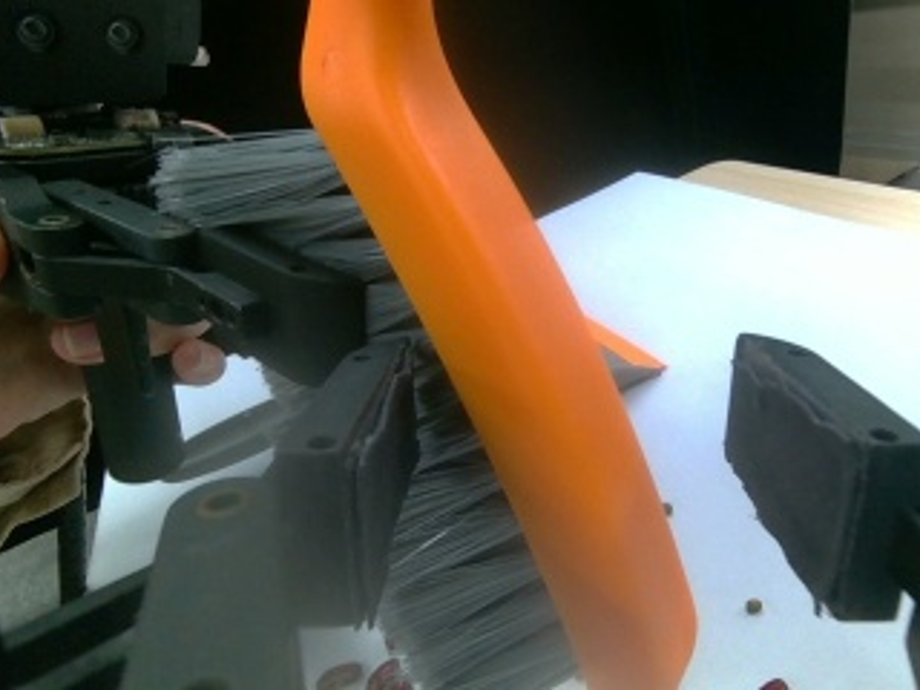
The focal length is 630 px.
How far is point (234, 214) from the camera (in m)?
0.123
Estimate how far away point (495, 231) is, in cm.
9.2
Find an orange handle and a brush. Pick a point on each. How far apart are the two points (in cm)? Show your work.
Orange handle: at (467, 251), depth ≈ 8.9 cm
Brush: at (472, 625), depth ≈ 12.2 cm
Gap in the image plane ≈ 6.8 cm
Depth gap = 12.2 − 8.9 = 3.3 cm
Straight-line distance = √(gap in the image plane² + depth gap²) = √(6.8² + 3.3²) = 7.6 cm
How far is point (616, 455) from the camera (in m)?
0.098
